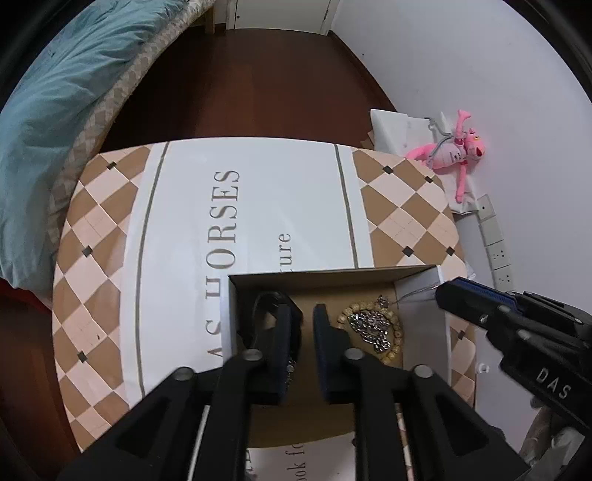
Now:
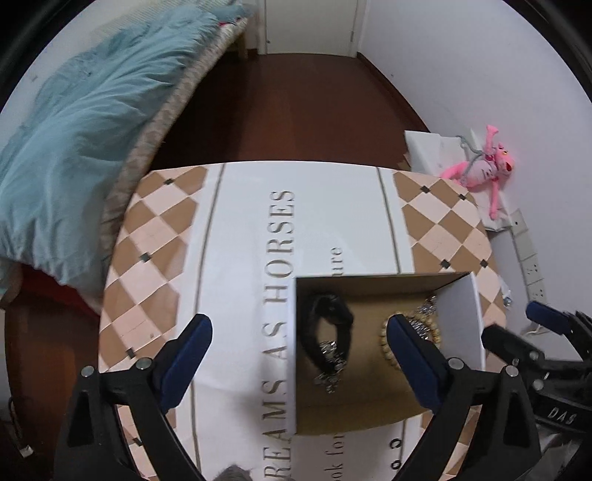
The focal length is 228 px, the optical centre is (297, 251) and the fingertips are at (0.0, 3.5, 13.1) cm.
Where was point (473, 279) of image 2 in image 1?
[438, 271]
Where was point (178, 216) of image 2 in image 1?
[118, 204]
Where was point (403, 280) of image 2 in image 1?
[356, 274]
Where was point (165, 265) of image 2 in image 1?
[106, 258]
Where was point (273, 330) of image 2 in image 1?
[217, 328]
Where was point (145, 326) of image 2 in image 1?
[91, 327]
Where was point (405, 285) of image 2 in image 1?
[360, 277]
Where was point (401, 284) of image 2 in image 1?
[356, 277]
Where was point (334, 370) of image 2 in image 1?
[284, 371]
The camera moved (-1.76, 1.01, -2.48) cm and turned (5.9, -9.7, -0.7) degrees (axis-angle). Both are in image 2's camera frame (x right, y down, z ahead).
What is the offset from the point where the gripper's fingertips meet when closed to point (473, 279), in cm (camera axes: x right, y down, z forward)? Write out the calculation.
Same point in image 1: (438, 271)
Lens distortion: too large to triangulate
Estimated depth ≈ 16.9 cm
Right of the camera ≈ 16.9 cm
Down from the camera ≈ 2.6 cm
Offset = (right, down, depth) - fingertips = (16.9, 2.6, 16.9) - (0.0, 3.5, 13.1) = (16.9, -0.9, 3.8) cm
Between the fingers? no
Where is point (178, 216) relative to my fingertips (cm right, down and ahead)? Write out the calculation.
Same point in image 1: (118, 204)
Lens distortion: too large to triangulate
Estimated depth ≈ 26.3 cm
Right of the camera ≈ -15.4 cm
Down from the camera ≈ -4.5 cm
Offset = (right, down, depth) - fingertips = (-15.4, -4.5, 26.3) - (0.0, 3.5, 13.1) = (-15.4, -8.0, 13.2) cm
Between the fingers? no
